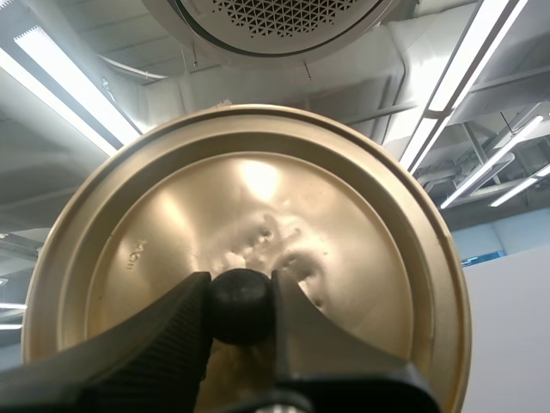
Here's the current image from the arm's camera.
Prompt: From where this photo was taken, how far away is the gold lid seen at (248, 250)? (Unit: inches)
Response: 5.6

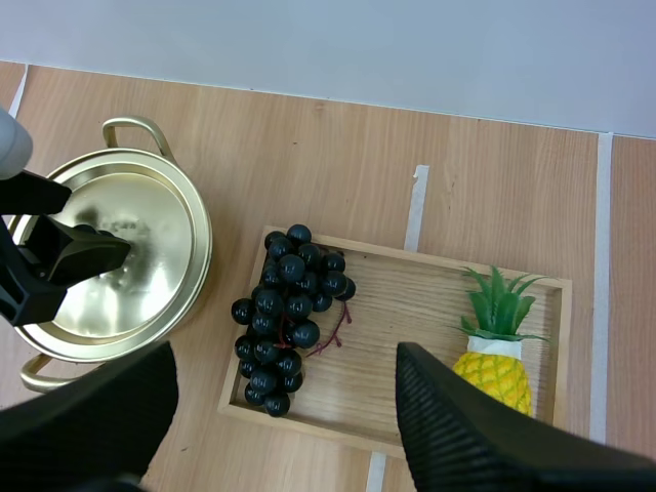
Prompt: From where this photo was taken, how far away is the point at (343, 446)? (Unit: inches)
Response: 12.9

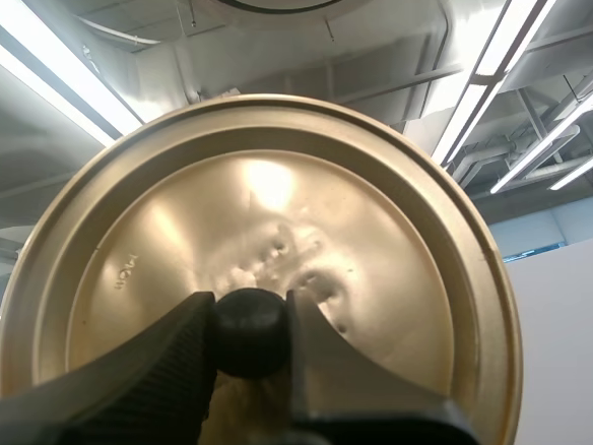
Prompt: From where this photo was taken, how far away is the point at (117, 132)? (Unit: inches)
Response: 73.7

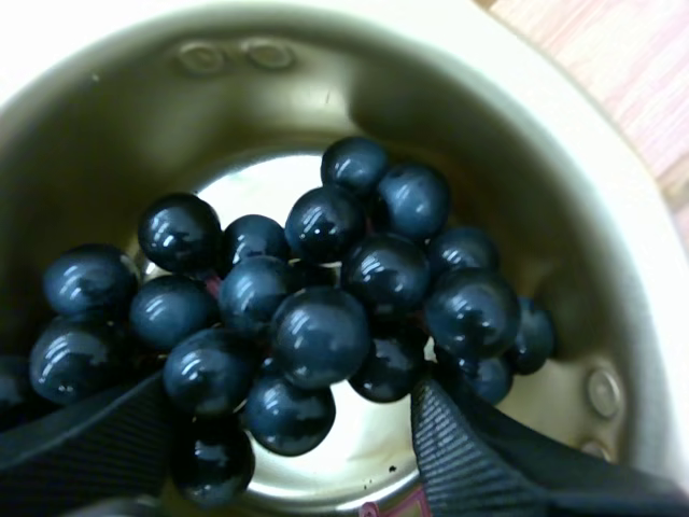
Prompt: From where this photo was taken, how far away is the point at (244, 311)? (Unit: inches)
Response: 3.8

